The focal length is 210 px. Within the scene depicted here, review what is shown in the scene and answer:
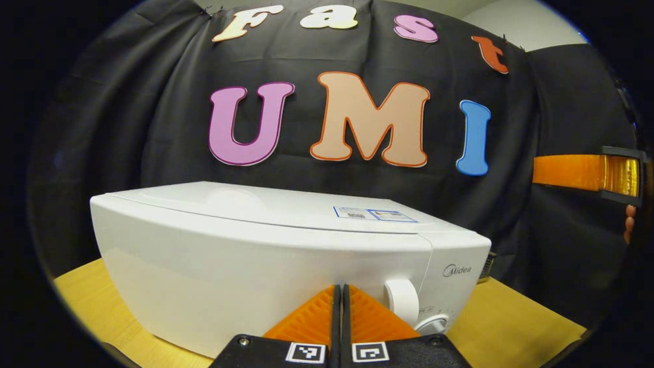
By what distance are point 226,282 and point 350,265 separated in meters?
0.094

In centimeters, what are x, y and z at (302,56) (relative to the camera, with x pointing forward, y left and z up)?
(54.7, 8.4, 46.1)

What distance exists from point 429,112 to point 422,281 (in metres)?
0.579

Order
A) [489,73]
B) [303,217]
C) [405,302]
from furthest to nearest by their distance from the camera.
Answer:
[489,73], [303,217], [405,302]

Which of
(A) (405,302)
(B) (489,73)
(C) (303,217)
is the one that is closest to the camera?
(A) (405,302)

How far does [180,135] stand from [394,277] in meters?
0.786

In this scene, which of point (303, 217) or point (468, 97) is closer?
point (303, 217)

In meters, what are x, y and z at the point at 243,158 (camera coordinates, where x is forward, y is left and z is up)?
(0.573, 0.242, 0.086)

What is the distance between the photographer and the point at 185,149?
0.602 m

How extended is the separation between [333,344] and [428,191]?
599 mm

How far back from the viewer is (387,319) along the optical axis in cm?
8.8

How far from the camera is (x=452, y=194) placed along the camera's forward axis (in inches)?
23.07

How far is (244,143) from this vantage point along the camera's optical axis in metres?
0.574

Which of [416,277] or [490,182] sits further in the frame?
[490,182]

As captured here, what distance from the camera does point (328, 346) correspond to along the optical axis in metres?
0.063

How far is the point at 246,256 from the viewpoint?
12.7cm

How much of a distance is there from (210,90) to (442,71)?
31.32 inches

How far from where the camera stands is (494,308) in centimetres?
27.3

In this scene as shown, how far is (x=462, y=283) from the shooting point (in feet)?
0.460

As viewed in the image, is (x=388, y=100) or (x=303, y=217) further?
(x=388, y=100)

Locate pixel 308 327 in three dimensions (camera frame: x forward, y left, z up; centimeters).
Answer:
(8.3, 1.0, -8.2)

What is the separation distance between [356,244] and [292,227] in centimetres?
4.7

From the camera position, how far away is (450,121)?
553mm
